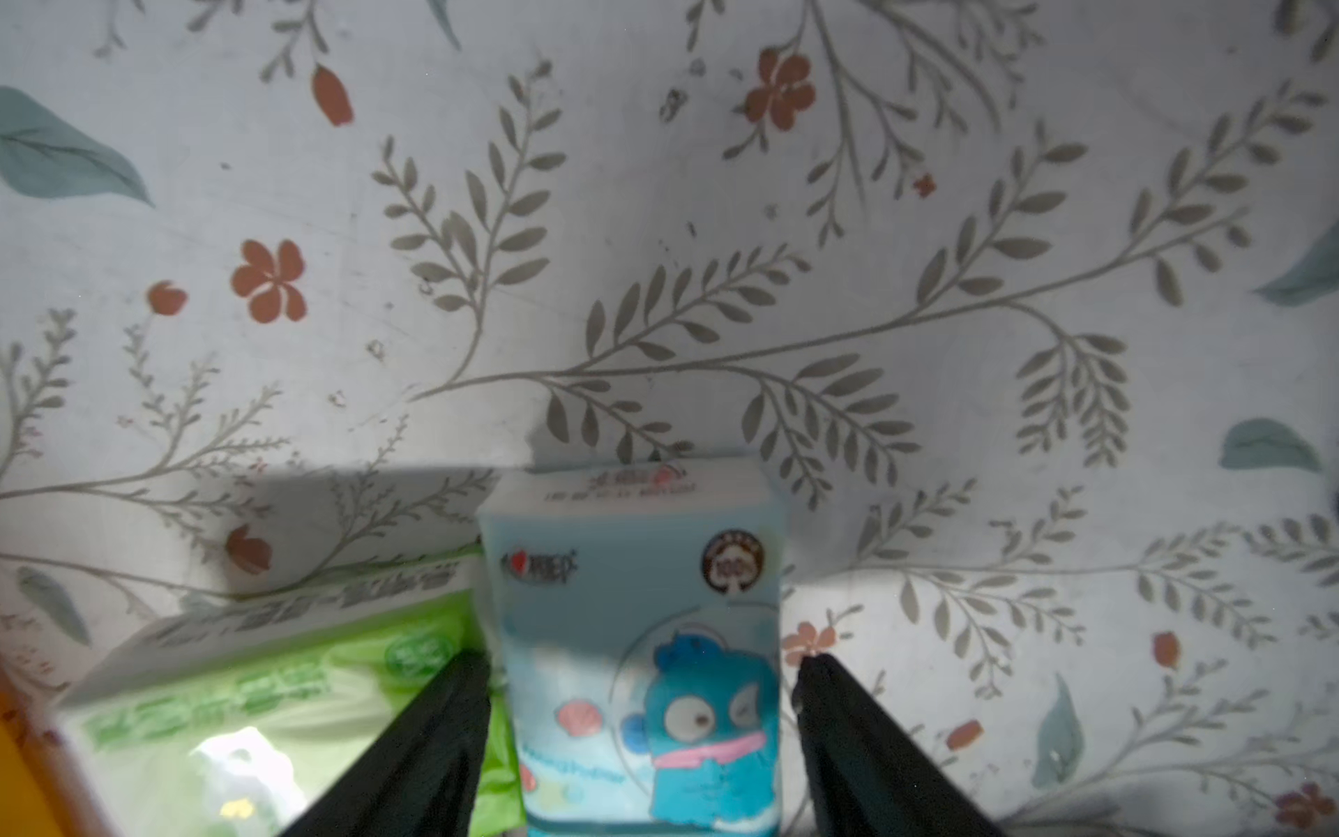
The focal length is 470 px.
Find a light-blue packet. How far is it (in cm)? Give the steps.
Position in the image: (630, 579)
Edges: (500, 647), (779, 647)
Apparent size = 779 - 500 = 279 px
Real size ≈ 4.9 cm
Distance from the camera = focal length × real size / apparent size = 470 × 4.9 / 279 = 8.3 cm
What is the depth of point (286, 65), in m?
0.090
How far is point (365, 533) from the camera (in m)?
0.112
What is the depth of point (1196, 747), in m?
0.125
